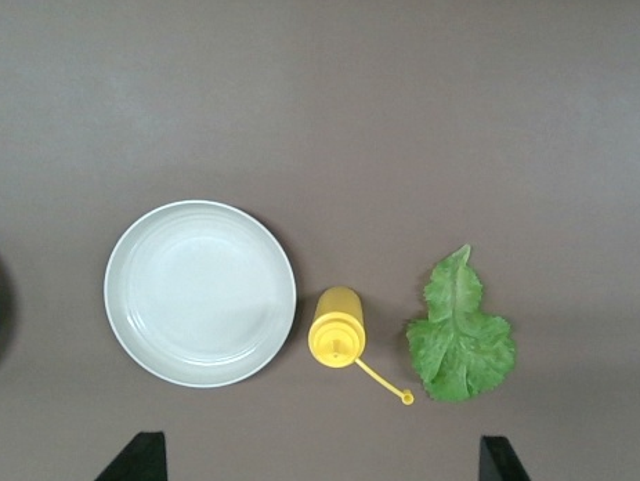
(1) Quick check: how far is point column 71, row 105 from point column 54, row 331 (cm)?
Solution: 24
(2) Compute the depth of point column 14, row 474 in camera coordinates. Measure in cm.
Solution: 62
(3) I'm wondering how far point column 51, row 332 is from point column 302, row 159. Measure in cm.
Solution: 33
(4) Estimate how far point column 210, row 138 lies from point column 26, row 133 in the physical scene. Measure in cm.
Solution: 19
